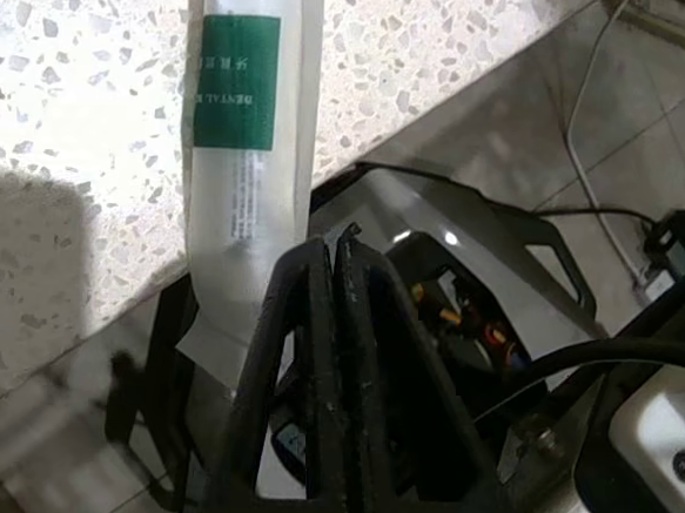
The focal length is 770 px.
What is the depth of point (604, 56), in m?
1.25
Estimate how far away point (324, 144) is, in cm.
19.4
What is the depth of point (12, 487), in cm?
111.5
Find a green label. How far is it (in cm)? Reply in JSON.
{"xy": [239, 38], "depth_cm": 16.5}
